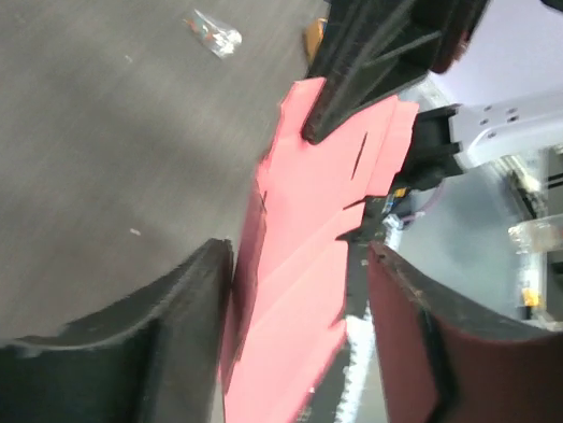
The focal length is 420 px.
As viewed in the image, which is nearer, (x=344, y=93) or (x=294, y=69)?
(x=344, y=93)

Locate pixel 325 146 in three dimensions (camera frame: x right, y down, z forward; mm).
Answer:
(21, -32, 205)

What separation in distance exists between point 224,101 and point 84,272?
0.234 m

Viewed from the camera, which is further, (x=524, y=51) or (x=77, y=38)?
(x=524, y=51)

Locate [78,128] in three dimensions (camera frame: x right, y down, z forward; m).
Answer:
(-0.177, -0.073, 0.376)

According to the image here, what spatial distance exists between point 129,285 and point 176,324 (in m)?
0.309

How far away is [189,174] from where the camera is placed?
0.432m

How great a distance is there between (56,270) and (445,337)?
1.127 feet

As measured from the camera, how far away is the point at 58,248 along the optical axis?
1.138ft

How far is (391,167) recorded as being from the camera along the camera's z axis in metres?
0.302

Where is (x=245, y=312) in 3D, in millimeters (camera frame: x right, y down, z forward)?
(-14, 39, 166)

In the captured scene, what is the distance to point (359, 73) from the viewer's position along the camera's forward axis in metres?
0.166

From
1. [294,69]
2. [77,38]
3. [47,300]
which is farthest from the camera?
[294,69]

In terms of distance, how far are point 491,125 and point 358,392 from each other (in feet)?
1.134

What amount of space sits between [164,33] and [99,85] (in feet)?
0.330

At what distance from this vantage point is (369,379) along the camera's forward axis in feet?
1.709

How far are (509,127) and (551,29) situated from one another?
0.332 meters

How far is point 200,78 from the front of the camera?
464mm

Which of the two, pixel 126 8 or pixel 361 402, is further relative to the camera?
pixel 361 402

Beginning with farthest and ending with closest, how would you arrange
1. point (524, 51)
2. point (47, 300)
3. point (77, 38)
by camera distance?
point (524, 51) → point (77, 38) → point (47, 300)

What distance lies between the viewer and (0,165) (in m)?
0.334

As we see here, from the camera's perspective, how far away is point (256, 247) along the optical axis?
0.489ft

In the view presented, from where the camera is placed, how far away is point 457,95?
2.632 ft
